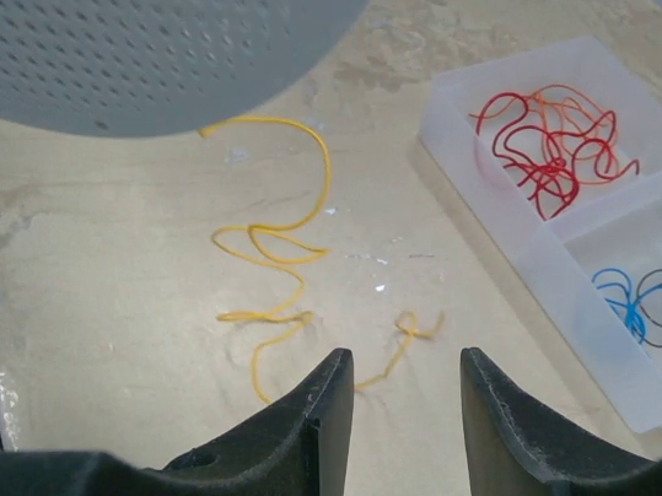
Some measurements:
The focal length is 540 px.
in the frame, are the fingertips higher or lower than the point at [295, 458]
higher
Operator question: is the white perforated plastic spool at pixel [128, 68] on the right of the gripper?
no
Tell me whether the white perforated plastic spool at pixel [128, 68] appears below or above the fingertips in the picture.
above
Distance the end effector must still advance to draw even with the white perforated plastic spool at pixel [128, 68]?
3.8 cm
